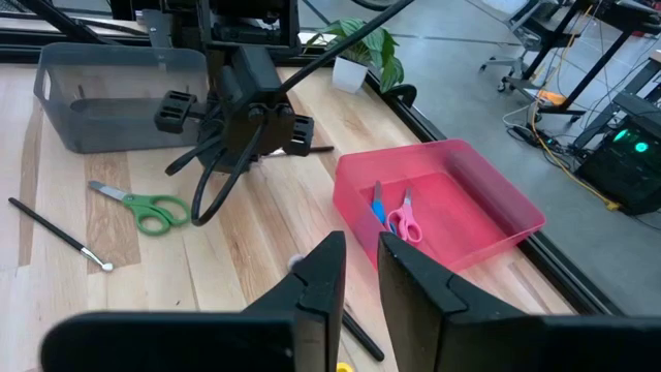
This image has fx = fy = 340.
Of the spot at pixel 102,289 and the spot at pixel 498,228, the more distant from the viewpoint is the spot at pixel 498,228.
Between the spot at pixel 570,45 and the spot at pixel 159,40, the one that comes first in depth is the spot at pixel 159,40.
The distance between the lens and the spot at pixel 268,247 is 39.9 cm.
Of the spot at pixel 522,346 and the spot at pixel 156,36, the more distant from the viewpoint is the spot at pixel 156,36.
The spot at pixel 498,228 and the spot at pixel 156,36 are 68.9 cm apart.
